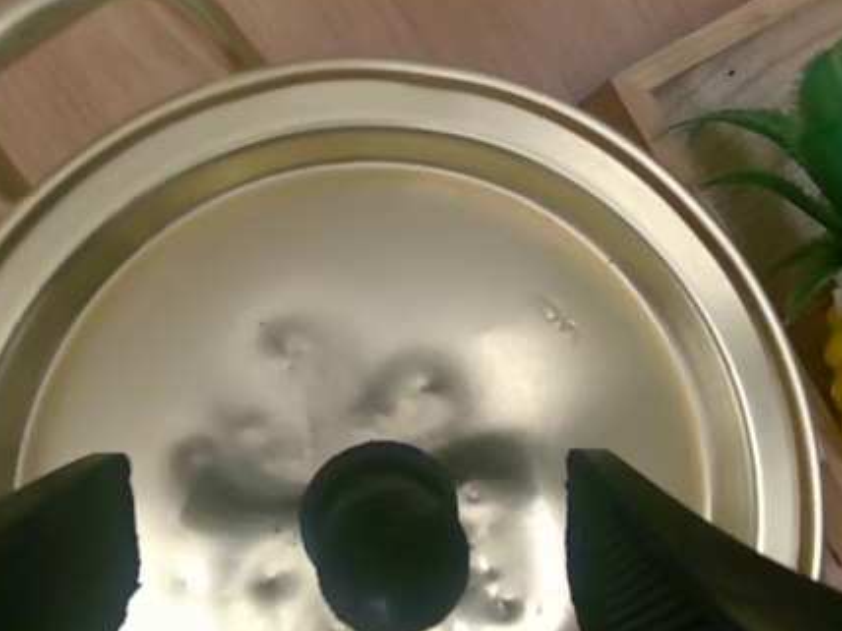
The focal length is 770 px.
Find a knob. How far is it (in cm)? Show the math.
Position in the image: (382, 537)
Endpoints: (308, 557), (461, 523)
Span in pixels = sqrt((461 - 308)^2 + (557 - 523)^2) = 157 px
Physical span: about 2.4 cm
Distance from the camera = focal length * physical span / span in pixels = 770 * 2.4 / 157 = 11.8 cm
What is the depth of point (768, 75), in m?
0.23
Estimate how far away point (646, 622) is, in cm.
8.3
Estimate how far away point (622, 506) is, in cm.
9.3
